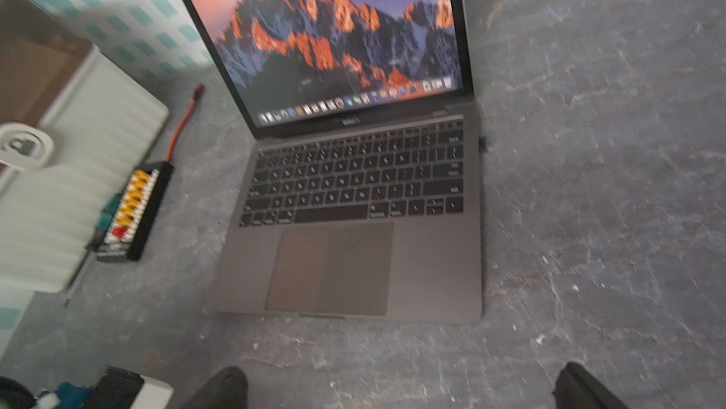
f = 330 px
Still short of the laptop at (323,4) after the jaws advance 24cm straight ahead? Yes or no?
yes
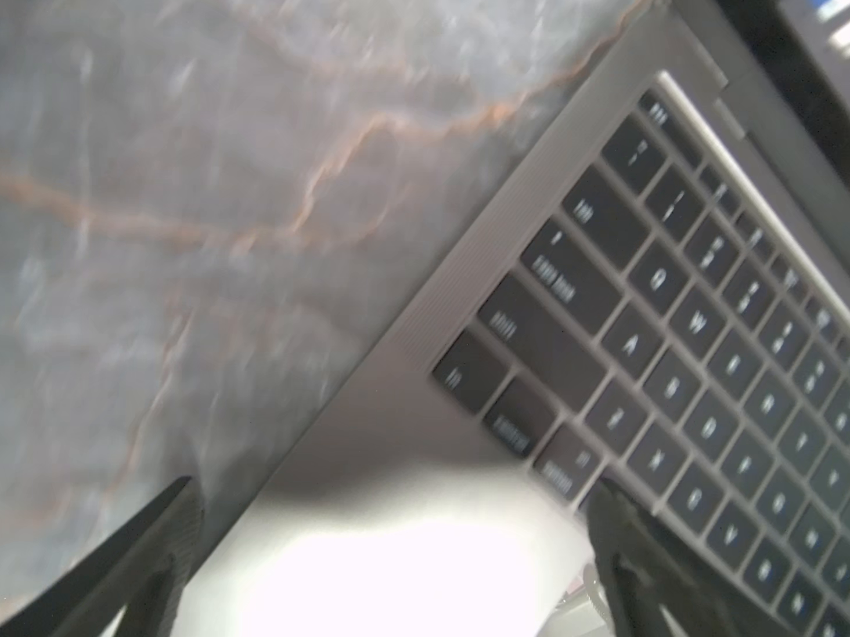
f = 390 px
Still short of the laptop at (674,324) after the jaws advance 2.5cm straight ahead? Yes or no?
yes
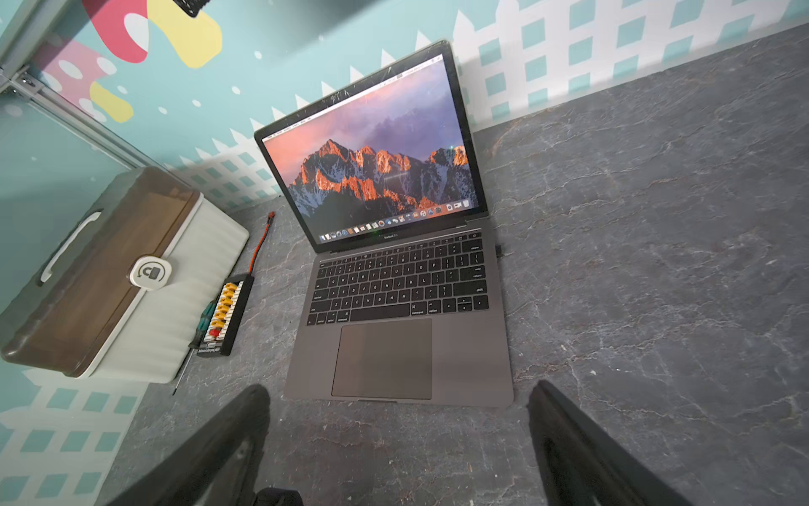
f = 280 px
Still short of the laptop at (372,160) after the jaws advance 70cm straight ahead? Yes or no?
no
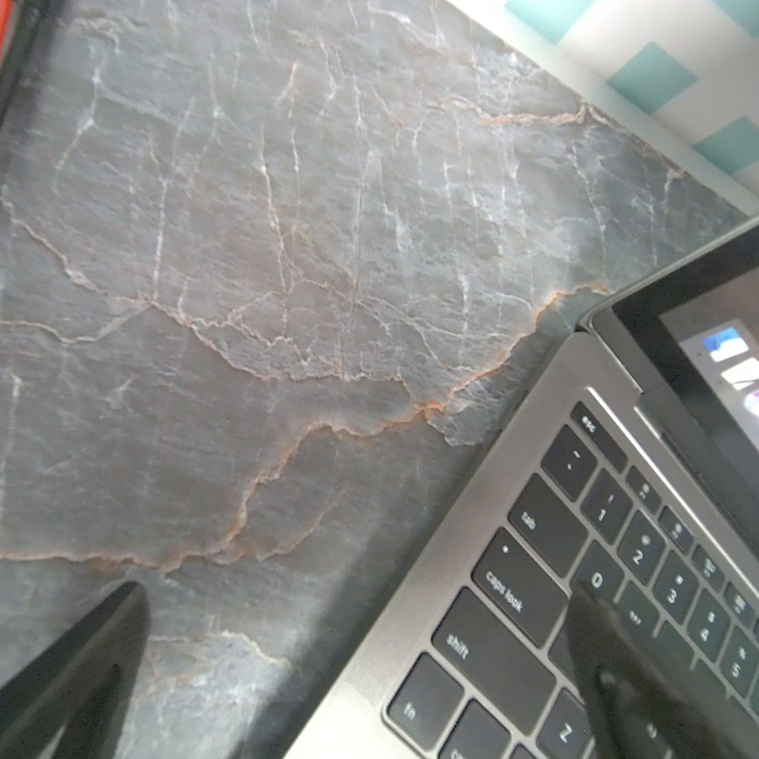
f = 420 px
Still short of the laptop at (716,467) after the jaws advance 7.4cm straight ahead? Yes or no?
no
